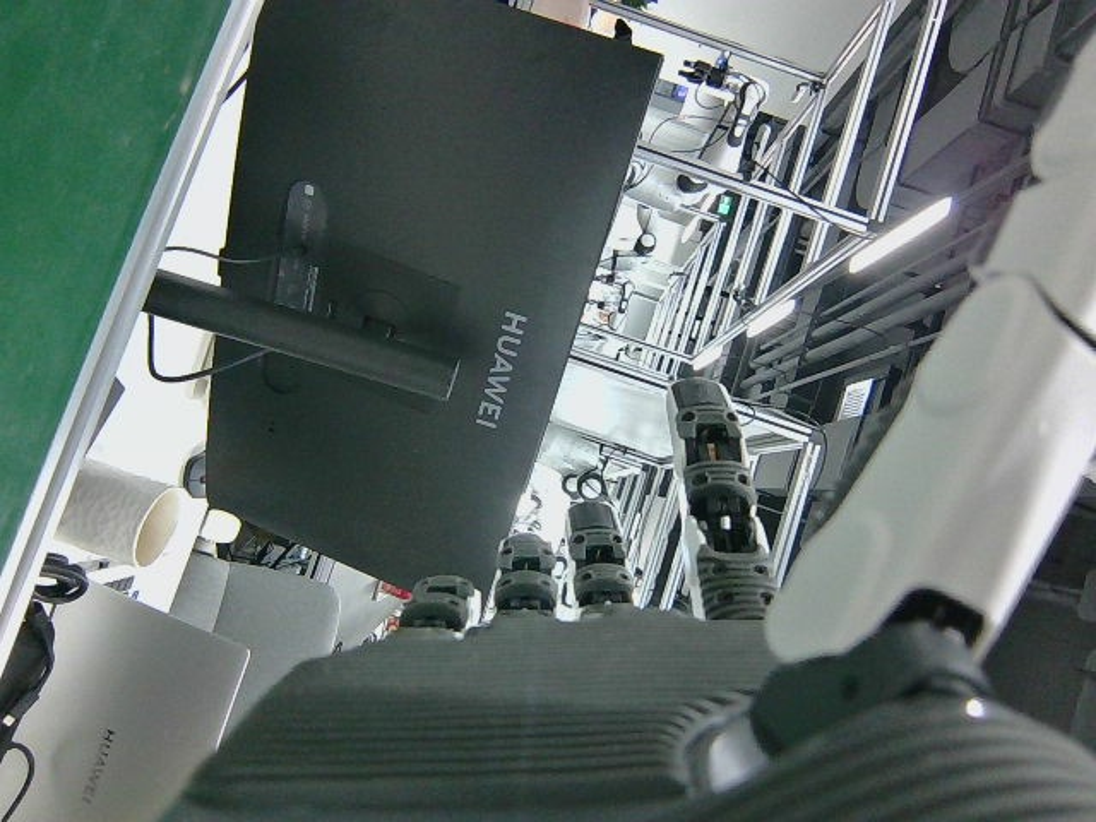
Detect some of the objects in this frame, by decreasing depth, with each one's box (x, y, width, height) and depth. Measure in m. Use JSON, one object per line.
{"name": "silver laptop", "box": [0, 584, 248, 238], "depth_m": 0.761}
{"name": "white paper roll", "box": [57, 461, 130, 106], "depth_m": 0.723}
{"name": "black monitor", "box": [207, 0, 452, 589], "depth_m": 0.621}

